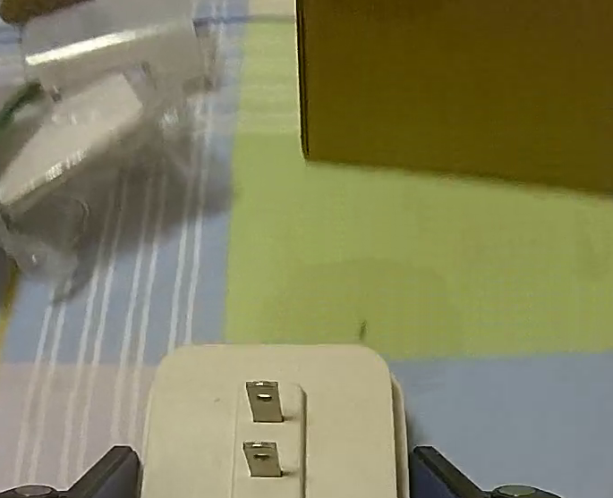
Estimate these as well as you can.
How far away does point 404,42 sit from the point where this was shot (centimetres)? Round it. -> 19
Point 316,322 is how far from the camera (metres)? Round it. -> 0.21
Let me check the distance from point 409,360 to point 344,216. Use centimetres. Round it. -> 6
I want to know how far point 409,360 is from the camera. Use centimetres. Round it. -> 20
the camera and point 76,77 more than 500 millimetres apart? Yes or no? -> no
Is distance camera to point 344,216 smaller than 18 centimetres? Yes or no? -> no
